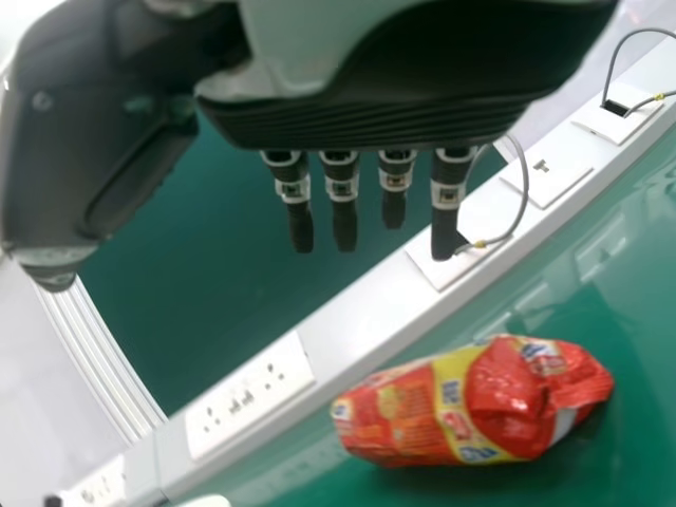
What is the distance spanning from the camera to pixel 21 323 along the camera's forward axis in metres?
0.591

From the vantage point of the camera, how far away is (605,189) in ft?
1.337

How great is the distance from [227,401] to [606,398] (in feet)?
1.529

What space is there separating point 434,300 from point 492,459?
0.990ft

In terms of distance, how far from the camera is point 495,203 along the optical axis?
1.507 feet

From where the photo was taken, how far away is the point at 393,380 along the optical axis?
174 millimetres

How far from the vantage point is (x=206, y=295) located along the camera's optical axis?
547 millimetres

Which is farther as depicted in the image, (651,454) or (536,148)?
(536,148)

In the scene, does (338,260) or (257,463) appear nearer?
(257,463)

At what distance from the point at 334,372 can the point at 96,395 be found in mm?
454

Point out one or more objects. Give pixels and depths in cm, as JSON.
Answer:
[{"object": "packet", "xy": [470, 405], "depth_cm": 12.6}]

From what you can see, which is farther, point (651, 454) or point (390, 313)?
point (390, 313)

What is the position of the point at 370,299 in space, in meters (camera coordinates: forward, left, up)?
(0.479, -0.012, -0.055)

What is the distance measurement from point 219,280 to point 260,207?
0.393ft

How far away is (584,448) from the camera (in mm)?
128

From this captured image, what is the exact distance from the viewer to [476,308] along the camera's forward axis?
396mm

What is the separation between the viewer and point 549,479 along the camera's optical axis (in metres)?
0.127

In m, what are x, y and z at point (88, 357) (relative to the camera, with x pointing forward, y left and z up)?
(0.572, 0.462, -0.176)
